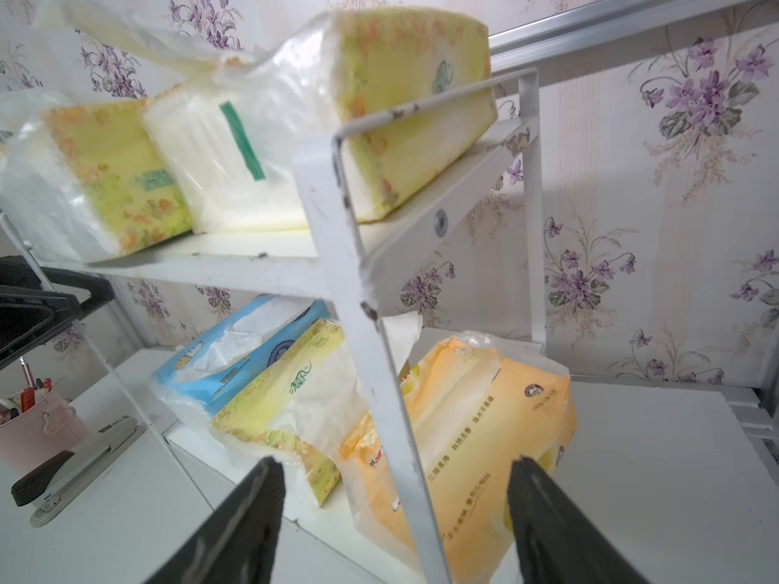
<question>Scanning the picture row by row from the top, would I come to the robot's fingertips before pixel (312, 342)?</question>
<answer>No</answer>
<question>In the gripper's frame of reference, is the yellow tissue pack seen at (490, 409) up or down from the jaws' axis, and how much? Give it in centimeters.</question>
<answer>6.5 cm down</answer>
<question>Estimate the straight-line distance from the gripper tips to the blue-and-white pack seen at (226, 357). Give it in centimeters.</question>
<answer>21.8 cm</answer>
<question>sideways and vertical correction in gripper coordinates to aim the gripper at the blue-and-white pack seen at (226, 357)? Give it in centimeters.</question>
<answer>13.4 cm to the left / 8.1 cm down</answer>
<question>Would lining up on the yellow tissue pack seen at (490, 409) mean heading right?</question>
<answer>Yes</answer>
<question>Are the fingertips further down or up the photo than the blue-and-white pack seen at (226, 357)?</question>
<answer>Down</answer>
